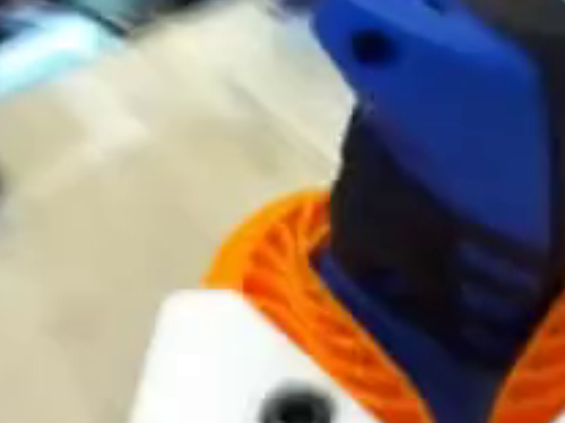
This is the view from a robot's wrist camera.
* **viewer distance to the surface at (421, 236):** 15.7 centimetres
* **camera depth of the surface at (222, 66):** 87.9 centimetres
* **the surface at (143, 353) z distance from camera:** 63.0 centimetres
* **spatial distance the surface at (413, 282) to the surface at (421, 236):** 0.8 centimetres
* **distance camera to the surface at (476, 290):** 15.6 centimetres
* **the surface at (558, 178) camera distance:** 14.5 centimetres
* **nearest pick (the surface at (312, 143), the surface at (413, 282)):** the surface at (413, 282)
